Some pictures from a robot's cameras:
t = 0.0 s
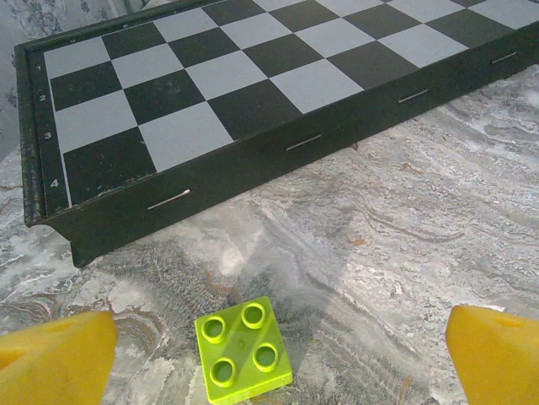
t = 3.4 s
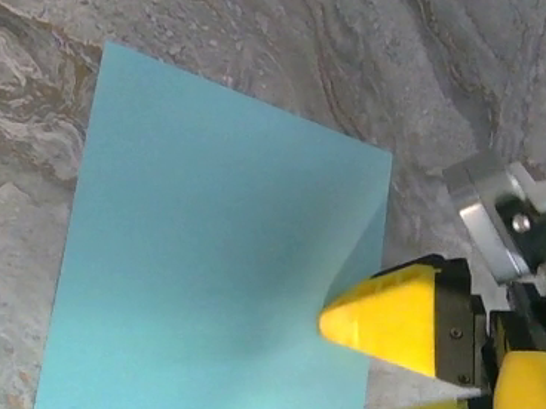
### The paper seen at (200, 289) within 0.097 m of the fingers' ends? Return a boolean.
False

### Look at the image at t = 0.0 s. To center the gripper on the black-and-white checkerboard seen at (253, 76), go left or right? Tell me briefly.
The black-and-white checkerboard seen at (253, 76)? left.

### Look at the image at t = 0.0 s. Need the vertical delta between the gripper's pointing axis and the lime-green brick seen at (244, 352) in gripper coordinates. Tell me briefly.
0.033 m down in the wrist view.

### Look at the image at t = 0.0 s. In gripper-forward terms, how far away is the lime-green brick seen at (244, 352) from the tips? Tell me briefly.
Around 0.019 m to go.

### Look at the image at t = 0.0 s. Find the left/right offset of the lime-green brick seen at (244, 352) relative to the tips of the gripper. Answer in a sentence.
My estimate is 0.012 m left.

